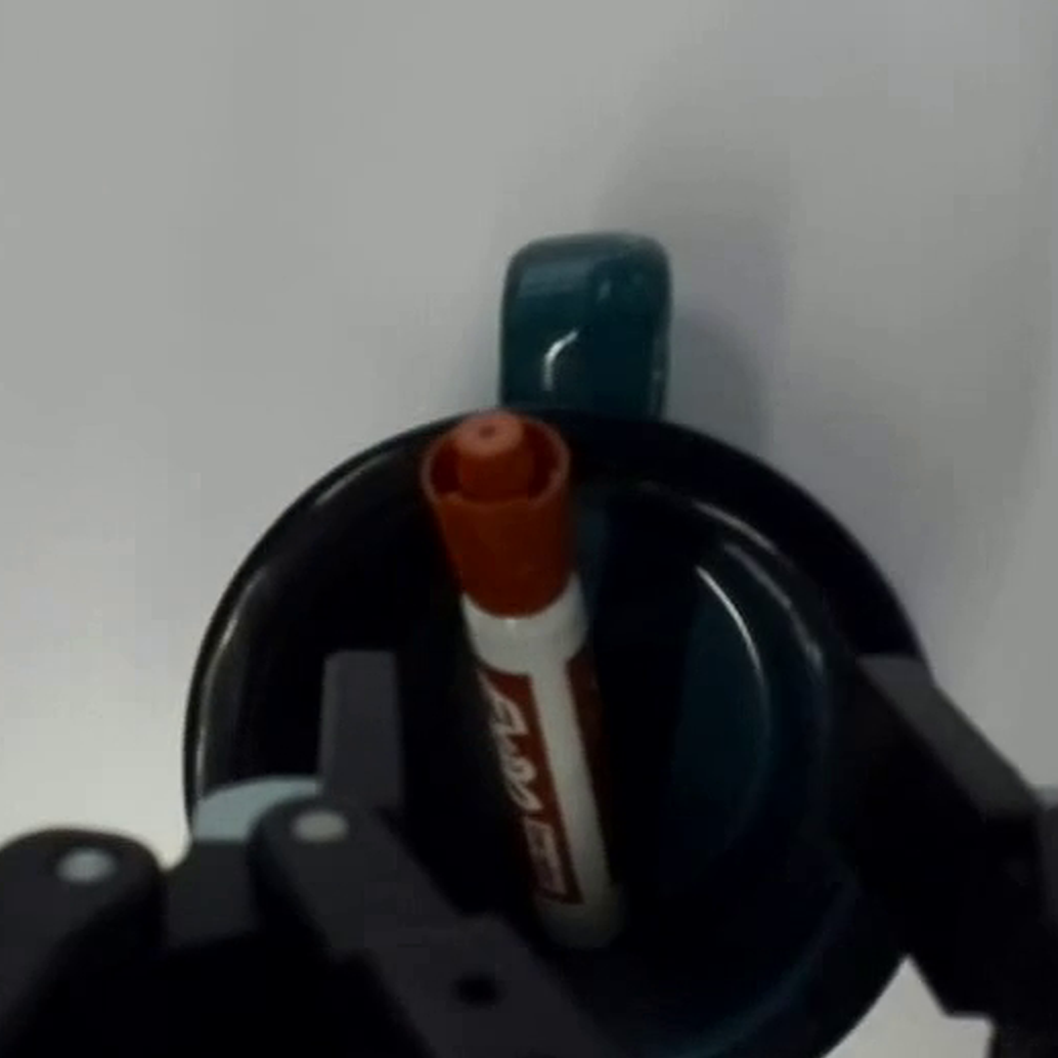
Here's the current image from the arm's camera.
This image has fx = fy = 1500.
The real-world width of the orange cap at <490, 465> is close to 0.7 inches.
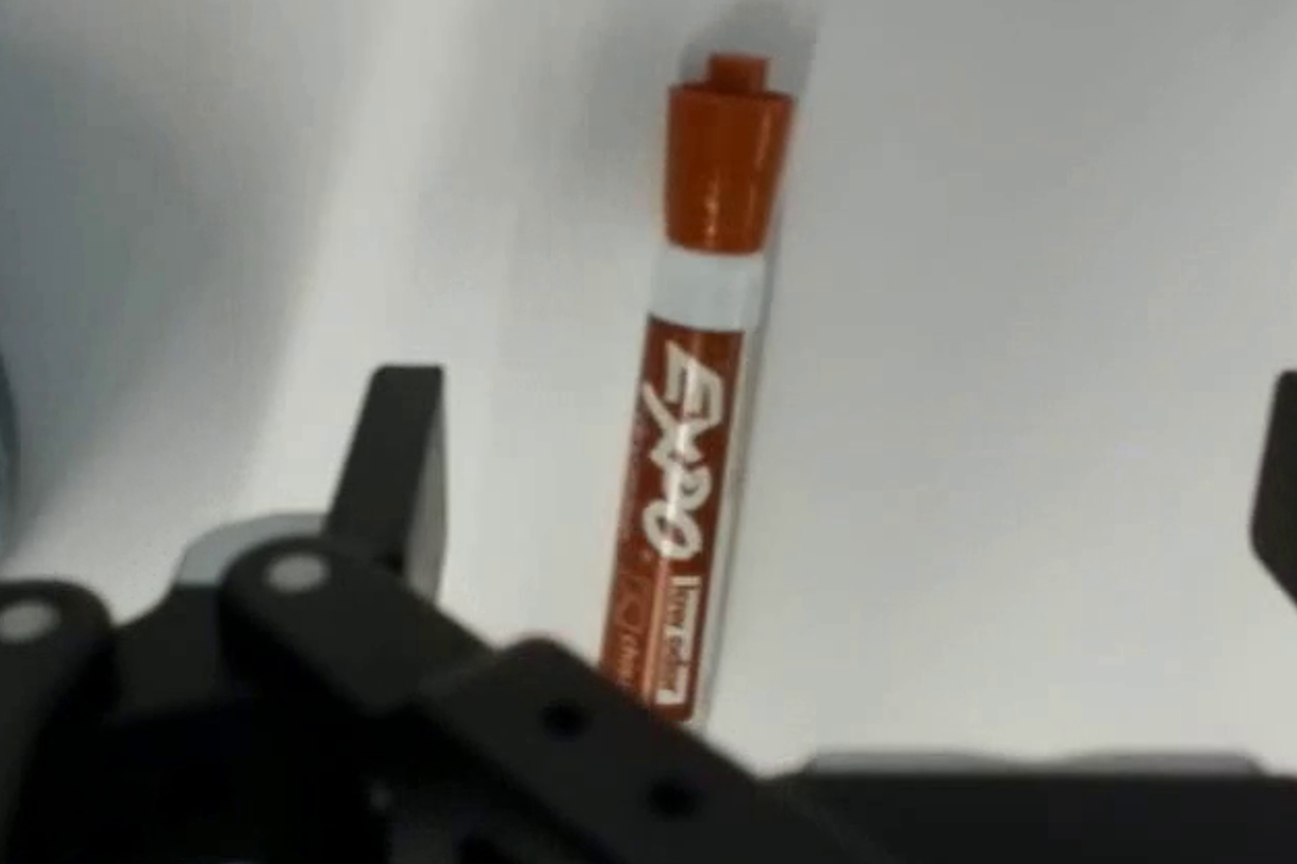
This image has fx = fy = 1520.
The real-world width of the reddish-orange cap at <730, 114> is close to 0.7 inches.
